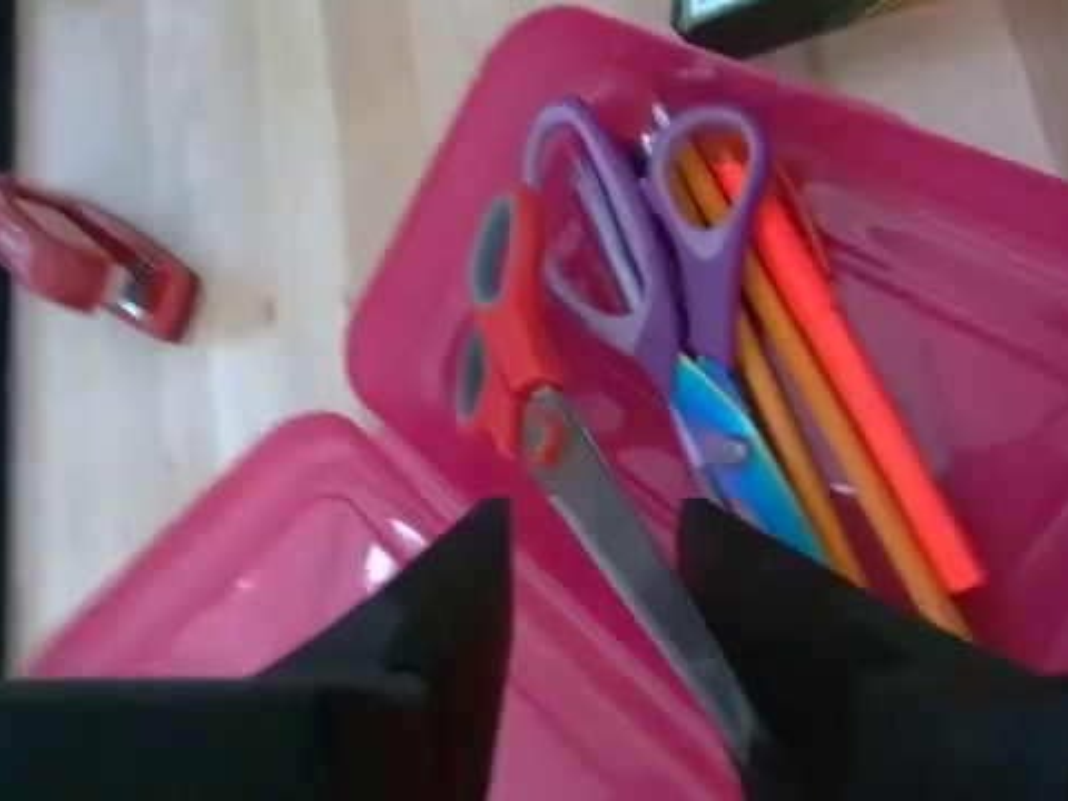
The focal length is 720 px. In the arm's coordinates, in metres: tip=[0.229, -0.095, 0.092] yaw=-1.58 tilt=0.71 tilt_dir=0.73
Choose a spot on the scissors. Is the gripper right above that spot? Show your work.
Scissors: pixel (677, 343)
Where the gripper would land: (762, 527)
Offset right in the picture ≈ -0.015 m
Offset up in the picture ≈ 0.050 m
Picture right, in the arm's axes = (cos(yaw), sin(yaw)) = (cos(-1.58), sin(-1.58)) = (-0.009, -1.000)
Picture up, in the arm's axes = (-sin(yaw), cos(yaw)) = (1.000, -0.009)
Move = offset right × picture right + offset up × picture up = -0.015 × (-0.009, -1.000) + 0.050 × (1.000, -0.009) = (0.050, 0.015) m
New position = tip + move = (0.229, -0.095) + (0.050, 0.015) = (0.279, -0.080) m
Distance to move = √(0.050² + 0.015²) = 0.052 m
Lined up (within 0.02 m)? 0.052 ≥ 0.02, so no
